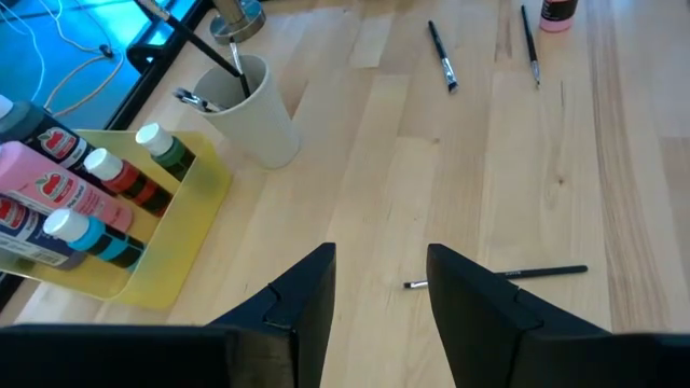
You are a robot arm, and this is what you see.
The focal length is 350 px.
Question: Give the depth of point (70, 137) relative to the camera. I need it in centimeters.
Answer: 39.6 cm

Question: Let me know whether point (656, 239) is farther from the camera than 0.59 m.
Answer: Nope

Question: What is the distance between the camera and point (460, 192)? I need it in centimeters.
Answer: 33.0 cm

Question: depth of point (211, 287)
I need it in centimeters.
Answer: 35.2 cm

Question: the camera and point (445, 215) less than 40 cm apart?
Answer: Yep

